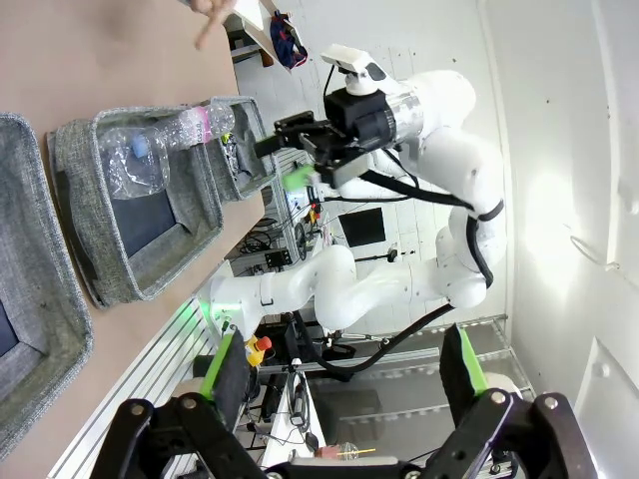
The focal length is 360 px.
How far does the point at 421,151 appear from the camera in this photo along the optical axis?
1.678 ft

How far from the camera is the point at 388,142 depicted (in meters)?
0.47

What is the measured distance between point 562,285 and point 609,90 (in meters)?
1.61

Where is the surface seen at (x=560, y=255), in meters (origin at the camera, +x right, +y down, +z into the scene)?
(1.843, 0.094, 2.409)

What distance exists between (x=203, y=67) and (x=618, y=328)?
98.86 inches

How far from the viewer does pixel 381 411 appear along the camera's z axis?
289.4 centimetres

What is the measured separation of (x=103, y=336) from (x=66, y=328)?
11.6 cm

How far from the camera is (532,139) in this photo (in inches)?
99.43

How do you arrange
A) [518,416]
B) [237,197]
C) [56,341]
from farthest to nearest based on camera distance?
[237,197] → [56,341] → [518,416]

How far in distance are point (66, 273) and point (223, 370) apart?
237 millimetres

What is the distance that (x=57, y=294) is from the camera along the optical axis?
0.27 m

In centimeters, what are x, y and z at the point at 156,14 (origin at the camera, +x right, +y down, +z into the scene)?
(-32.8, -44.9, 55.5)

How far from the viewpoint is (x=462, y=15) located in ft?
8.98

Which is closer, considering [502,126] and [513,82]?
[513,82]

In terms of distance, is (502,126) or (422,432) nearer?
(422,432)

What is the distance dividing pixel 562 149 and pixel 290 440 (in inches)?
95.36

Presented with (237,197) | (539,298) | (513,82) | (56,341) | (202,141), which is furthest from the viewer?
(539,298)

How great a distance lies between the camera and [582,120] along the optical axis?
1737 millimetres

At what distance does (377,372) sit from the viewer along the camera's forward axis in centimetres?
332.2

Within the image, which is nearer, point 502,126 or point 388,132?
point 388,132

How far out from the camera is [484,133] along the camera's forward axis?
3.10 metres

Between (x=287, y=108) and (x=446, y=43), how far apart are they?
1.62 m

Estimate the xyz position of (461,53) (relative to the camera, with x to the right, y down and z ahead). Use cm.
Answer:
(127.5, -176.1, 286.8)
